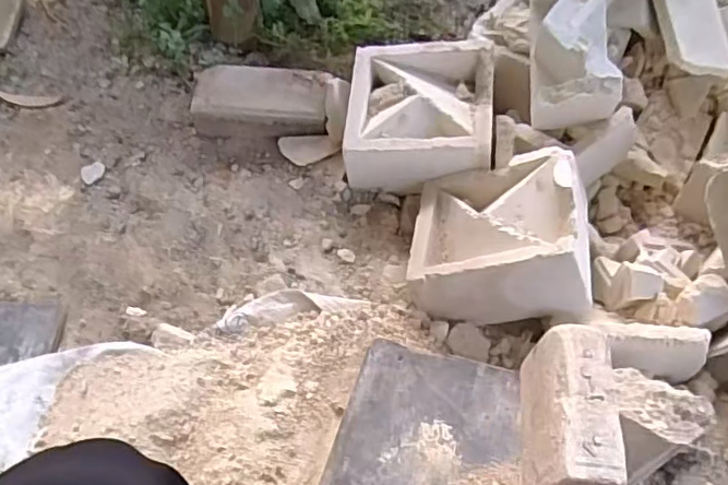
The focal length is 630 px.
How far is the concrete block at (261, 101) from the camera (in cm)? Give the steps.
Edges: (190, 102), (325, 105)
Physical size ≈ 21.2 cm
Size in pixels = √((325 - 190)² + (105 - 102)²) = 135 px
Depth = focal length × physical size / size in pixels = 630 × 21.2 / 135 = 98.9 cm
